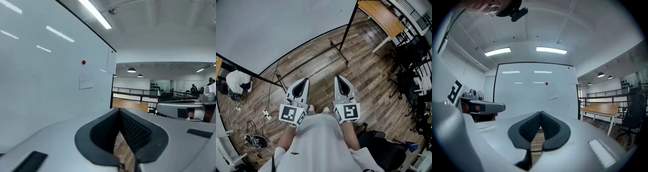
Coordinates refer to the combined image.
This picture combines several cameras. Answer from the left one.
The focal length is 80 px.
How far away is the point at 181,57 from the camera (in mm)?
2047

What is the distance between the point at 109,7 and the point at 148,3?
1.156 metres

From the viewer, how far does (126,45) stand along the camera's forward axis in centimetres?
292.0

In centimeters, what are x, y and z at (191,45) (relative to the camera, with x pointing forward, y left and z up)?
(171.4, -335.6, 153.2)

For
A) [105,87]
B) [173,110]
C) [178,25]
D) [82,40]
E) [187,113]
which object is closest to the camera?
[187,113]

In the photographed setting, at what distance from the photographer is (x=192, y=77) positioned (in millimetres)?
3322

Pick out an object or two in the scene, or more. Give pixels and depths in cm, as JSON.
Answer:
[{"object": "sheet", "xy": [86, 81], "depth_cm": 59.3}]

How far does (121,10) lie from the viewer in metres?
1.586

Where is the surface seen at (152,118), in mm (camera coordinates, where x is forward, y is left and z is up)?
(73, -45, -37)

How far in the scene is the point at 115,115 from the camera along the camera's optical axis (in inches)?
4.03

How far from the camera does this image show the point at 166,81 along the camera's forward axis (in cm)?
437.4

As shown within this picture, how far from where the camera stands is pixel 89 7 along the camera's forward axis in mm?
1128

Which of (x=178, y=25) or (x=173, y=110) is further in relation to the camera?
(x=178, y=25)

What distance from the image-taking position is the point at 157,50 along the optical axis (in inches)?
95.65

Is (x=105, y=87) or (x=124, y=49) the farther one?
(x=124, y=49)

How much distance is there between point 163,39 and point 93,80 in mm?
3287

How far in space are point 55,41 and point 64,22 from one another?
0.463 feet

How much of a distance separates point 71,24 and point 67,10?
9.9 centimetres
